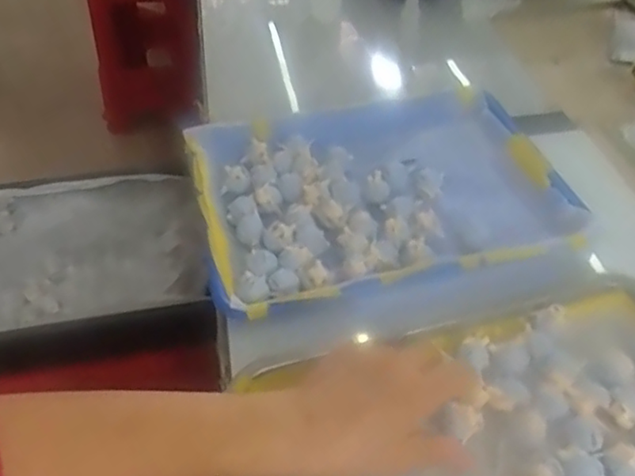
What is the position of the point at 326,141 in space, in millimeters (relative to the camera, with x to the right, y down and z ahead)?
(9, -98, 642)

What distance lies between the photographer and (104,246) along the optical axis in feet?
2.933

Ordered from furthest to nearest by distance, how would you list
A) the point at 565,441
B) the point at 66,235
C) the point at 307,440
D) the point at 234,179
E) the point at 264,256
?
the point at 66,235
the point at 234,179
the point at 264,256
the point at 565,441
the point at 307,440

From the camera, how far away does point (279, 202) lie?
1.919 ft

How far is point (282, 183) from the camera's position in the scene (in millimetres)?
598

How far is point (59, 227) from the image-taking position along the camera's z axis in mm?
955

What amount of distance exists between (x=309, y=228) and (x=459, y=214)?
0.454 ft

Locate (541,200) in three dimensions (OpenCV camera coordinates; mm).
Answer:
(206, -35, 577)

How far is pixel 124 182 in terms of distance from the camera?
39.57 inches

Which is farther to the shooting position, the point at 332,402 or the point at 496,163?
the point at 496,163

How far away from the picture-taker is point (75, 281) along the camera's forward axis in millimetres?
873

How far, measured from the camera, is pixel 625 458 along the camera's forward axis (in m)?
0.403

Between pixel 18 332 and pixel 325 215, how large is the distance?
465 mm

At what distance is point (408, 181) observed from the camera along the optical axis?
1.964 ft

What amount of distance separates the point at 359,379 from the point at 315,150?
0.315 meters

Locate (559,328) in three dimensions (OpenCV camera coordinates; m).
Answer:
(0.185, 0.069, 0.480)

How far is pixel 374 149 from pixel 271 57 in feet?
3.127

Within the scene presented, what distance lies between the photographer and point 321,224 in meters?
0.565

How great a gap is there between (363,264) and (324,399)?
170 millimetres

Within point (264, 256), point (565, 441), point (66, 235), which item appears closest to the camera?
point (565, 441)

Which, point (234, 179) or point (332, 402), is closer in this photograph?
point (332, 402)

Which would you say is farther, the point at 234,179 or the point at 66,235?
the point at 66,235

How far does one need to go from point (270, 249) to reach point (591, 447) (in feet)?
0.929
